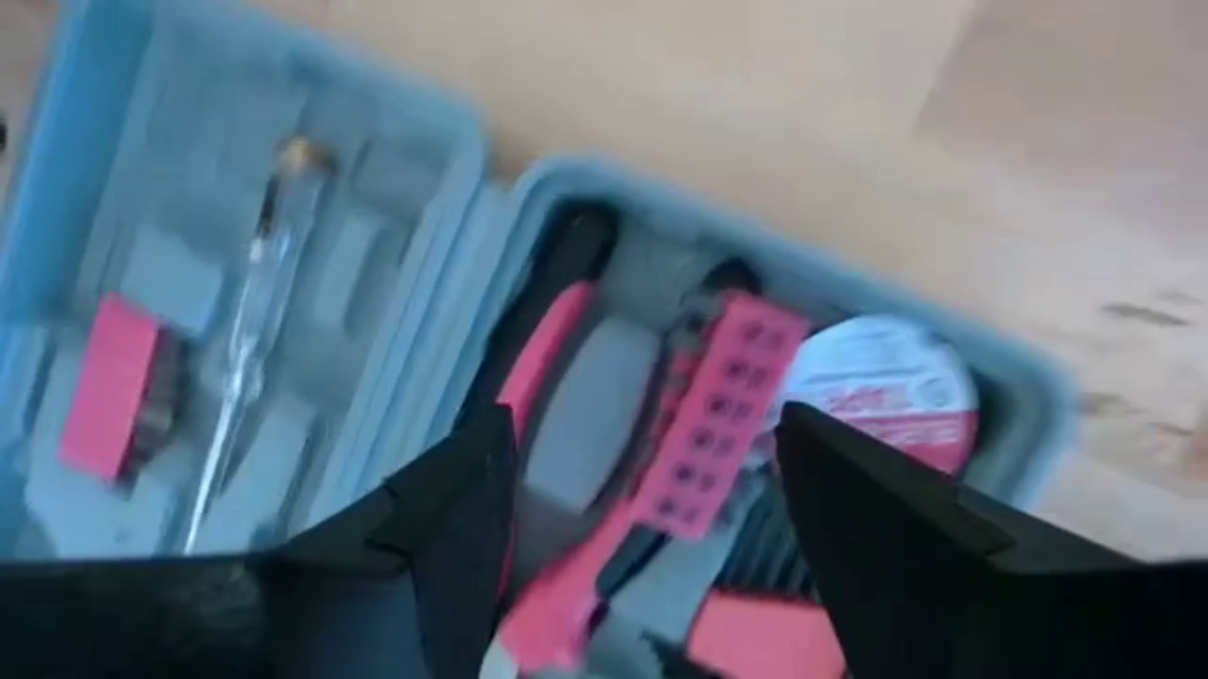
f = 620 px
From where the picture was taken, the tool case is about 0.169 m away.
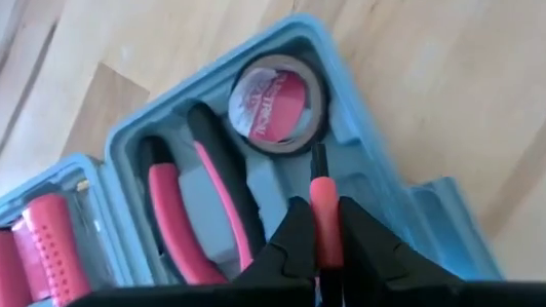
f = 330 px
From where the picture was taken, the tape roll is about 0.137 m away.
